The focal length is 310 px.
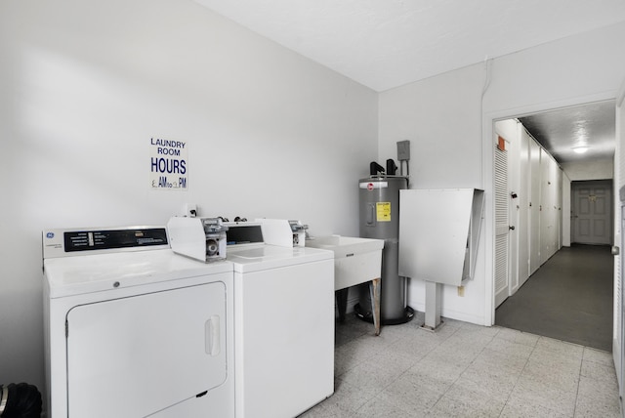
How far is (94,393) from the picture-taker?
1187mm

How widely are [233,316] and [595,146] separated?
8.45 m

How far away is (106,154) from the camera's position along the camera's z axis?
192 cm

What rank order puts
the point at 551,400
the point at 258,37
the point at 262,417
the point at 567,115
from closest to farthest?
the point at 262,417, the point at 551,400, the point at 258,37, the point at 567,115

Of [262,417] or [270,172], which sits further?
[270,172]

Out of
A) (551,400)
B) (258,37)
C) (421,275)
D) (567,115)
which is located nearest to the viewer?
(551,400)

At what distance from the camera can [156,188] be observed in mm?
2117

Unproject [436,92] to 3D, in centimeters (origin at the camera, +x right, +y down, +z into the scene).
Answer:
(141, -133, 355)

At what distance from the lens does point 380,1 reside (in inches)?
89.4

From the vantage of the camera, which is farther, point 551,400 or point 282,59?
point 282,59

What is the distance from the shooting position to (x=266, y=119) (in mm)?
2791

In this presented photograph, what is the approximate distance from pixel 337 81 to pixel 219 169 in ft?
6.00

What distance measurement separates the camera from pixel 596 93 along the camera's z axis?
2609mm

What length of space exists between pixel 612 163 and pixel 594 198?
1947mm

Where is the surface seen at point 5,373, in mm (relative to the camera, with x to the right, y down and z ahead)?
(-1604, 859, 1627)

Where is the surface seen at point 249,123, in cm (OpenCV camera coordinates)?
(-54, -73, 266)

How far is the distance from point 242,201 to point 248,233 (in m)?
0.33

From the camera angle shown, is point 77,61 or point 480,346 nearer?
point 77,61

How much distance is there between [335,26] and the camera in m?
2.61

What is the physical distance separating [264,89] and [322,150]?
0.89 meters

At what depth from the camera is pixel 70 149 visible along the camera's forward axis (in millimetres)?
1790

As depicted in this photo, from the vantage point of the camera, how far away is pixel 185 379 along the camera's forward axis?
55.4 inches

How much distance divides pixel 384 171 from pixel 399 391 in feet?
7.87
